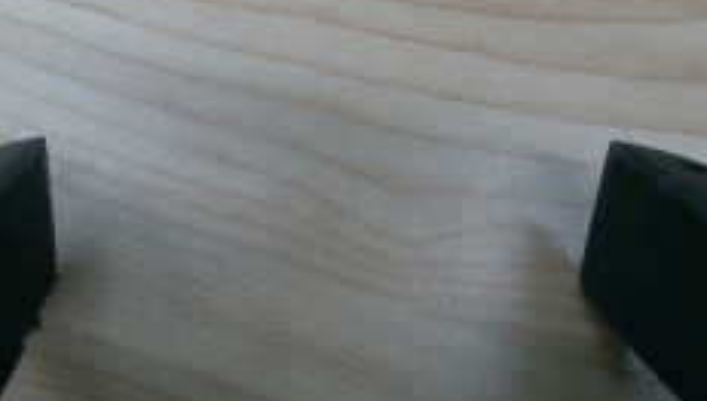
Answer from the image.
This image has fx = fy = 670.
The point at (56, 176) and the point at (154, 191): distance in mm?
16 millimetres
How far from the camera would you say the point at (512, 151) is?
a) 207 millimetres
b) 115 millimetres
c) 64 millimetres
b)
camera to the point at (298, 221) distance pls
a) 224 millimetres
b) 105 millimetres
b)
At what distance from the camera does the point at (154, 191) appear?
a) 104 millimetres
b) 49 millimetres
a)
